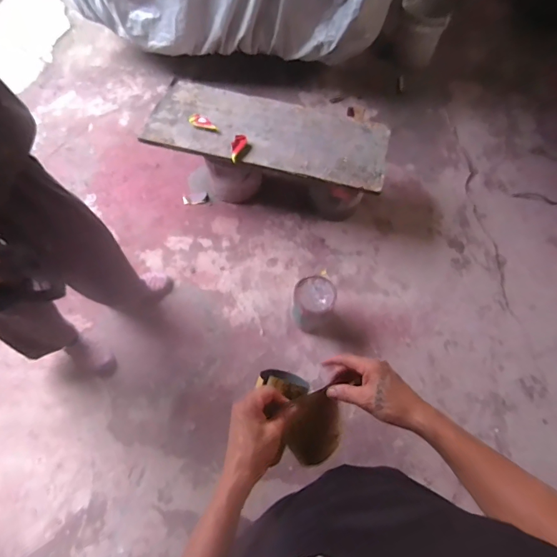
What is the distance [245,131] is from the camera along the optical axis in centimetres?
170.0

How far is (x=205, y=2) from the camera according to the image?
1903mm

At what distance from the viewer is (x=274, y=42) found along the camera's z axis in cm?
209.6

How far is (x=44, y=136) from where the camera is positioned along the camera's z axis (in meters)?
2.079

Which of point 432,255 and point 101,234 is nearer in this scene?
point 101,234

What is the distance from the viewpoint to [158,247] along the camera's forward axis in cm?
177.4

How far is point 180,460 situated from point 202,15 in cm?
198.9

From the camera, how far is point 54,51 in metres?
2.345

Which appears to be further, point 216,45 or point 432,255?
point 216,45

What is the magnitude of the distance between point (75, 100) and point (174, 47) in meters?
0.621

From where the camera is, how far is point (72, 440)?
142.0 cm

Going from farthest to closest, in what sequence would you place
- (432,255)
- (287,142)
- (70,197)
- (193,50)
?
1. (193,50)
2. (432,255)
3. (287,142)
4. (70,197)

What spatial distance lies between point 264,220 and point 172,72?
1.130 meters

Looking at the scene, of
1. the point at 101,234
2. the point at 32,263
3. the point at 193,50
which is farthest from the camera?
the point at 193,50

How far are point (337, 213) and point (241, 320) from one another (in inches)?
26.95

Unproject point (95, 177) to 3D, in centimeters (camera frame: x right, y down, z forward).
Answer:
(-91.5, -50.6, 200.2)

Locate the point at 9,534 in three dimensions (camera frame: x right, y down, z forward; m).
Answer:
(-0.848, 0.806, 1.265)

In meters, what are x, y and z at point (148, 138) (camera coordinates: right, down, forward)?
(-0.551, -0.594, 1.707)

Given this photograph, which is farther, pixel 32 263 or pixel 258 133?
pixel 258 133

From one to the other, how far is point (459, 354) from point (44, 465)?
158.7cm

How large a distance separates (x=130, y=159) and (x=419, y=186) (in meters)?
1.530

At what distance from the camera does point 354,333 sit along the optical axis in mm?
1614

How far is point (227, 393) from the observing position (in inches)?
58.91
